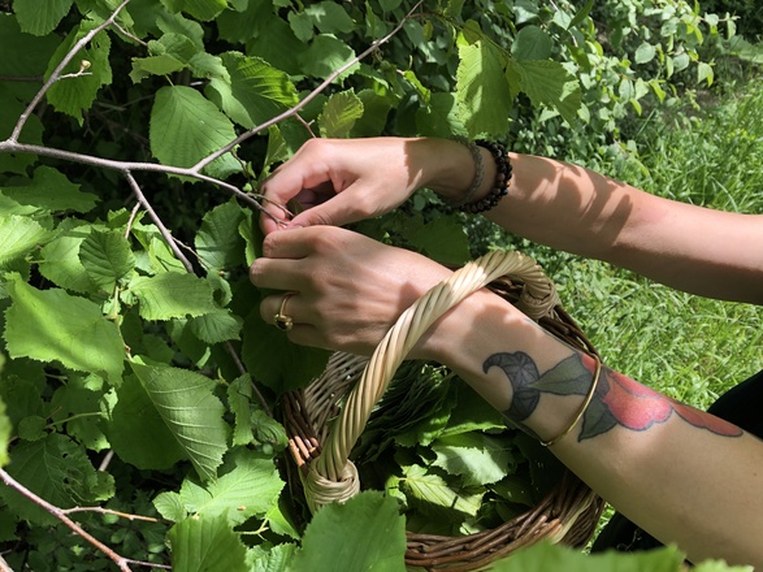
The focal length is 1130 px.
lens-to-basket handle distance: 0.699 metres
